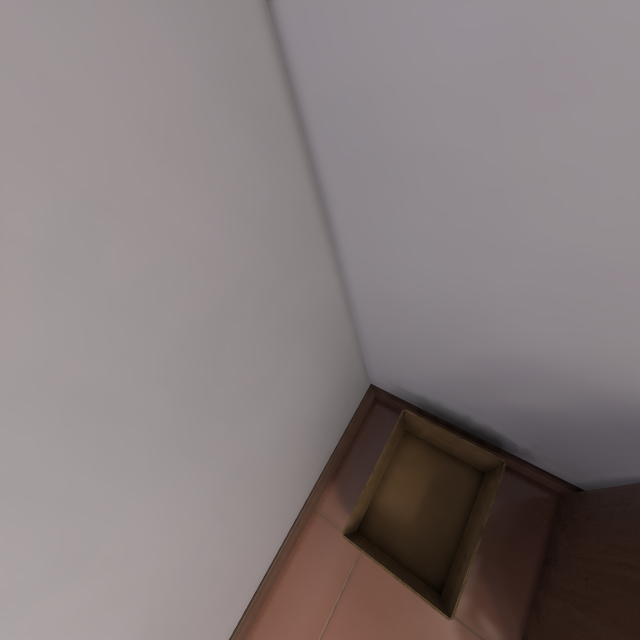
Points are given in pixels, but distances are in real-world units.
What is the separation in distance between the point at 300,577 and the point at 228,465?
27.98 inches

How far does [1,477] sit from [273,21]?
1.563 feet

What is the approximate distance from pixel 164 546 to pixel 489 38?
2.287 ft

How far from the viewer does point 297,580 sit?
38.16 inches

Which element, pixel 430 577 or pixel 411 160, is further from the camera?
pixel 430 577

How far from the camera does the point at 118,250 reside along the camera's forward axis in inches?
10.49

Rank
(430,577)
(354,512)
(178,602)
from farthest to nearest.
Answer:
(430,577), (354,512), (178,602)

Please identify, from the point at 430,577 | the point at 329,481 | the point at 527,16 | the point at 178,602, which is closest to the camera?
the point at 527,16

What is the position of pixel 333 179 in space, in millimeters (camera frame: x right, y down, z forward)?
(19, -195, 433)

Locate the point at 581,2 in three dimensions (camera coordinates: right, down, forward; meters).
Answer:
(0.165, -0.200, 0.197)

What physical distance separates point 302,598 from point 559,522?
2.538 feet

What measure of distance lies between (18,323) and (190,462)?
30.0 cm

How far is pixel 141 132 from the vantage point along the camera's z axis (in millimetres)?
249

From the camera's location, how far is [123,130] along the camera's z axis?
23.9cm

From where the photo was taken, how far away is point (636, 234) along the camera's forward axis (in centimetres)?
28.4

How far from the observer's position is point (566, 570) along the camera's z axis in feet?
2.404

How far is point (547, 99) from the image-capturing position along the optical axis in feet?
0.797

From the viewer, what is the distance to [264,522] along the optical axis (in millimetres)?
765

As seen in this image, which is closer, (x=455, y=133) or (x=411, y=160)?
(x=455, y=133)

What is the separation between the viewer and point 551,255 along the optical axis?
34.7 centimetres

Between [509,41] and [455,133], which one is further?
[455,133]

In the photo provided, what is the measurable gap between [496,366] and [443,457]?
0.597m

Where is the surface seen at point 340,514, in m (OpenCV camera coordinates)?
(0.068, 0.645, 1.035)
